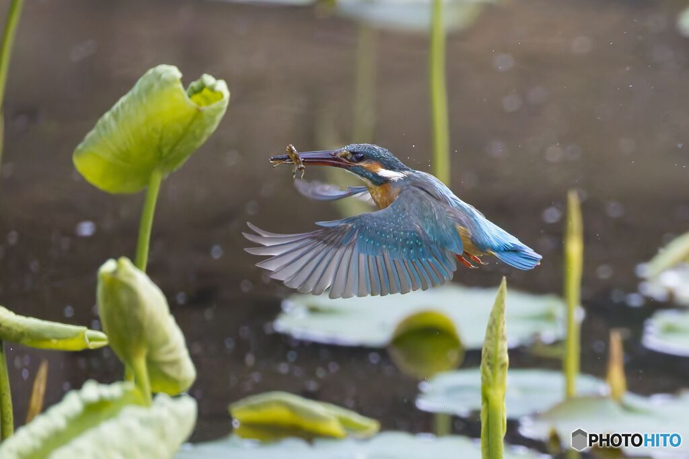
At its longest, the tall green stalk seen at (573, 291) measures roughly 10.1 cm.
The estimate for the length of the lily pad seen at (397, 307) is 18.8 cm.
The distance separating the lily pad seen at (397, 307) and the tall green stalk seen at (573, 291) is roughly 27.3 cm.
Given the lily pad seen at (397, 307) and the tall green stalk seen at (573, 291), the farther one from the lens is the lily pad.
